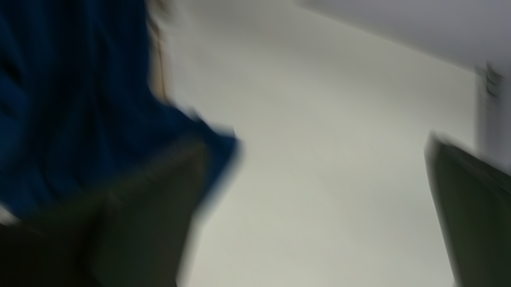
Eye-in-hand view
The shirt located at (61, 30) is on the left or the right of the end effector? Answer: left
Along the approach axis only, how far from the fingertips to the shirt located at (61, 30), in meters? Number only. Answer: 0.222
